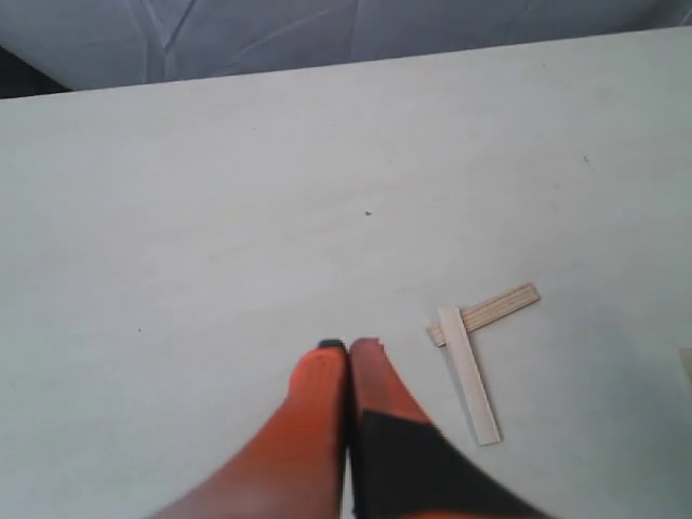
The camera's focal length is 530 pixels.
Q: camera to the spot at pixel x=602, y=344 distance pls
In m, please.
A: 0.479 m
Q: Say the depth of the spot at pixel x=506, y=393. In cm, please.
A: 44.1 cm
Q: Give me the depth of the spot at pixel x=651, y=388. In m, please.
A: 0.463 m
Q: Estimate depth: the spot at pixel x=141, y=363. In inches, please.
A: 16.1 in
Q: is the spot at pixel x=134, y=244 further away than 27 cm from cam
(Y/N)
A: Y
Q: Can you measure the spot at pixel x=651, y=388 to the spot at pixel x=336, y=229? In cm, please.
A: 30.6 cm
